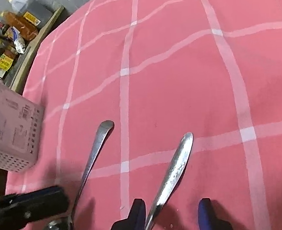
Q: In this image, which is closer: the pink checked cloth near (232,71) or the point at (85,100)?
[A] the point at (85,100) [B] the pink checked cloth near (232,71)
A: B
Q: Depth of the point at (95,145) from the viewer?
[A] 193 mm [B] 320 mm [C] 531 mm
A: A
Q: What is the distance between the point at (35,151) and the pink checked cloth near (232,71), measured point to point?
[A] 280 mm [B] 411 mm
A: A
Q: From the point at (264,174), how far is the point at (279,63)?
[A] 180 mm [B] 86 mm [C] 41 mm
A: B
